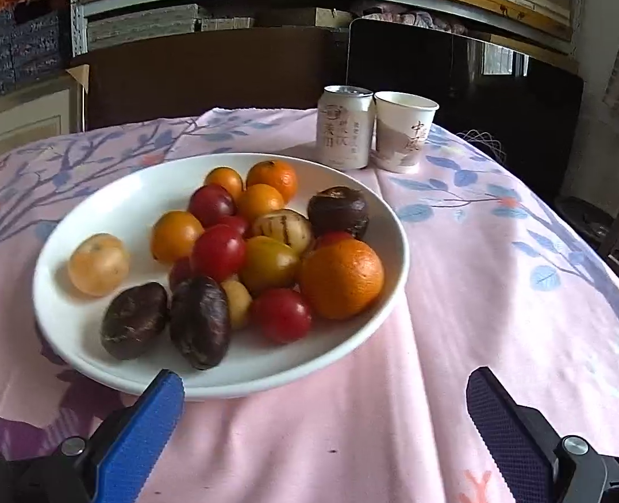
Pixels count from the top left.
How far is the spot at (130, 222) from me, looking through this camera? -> 26.9 cm
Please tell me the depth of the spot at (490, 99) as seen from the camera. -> 102.3 cm
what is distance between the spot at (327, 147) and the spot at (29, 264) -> 32.4 cm
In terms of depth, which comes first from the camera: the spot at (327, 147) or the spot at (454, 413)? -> The spot at (454, 413)
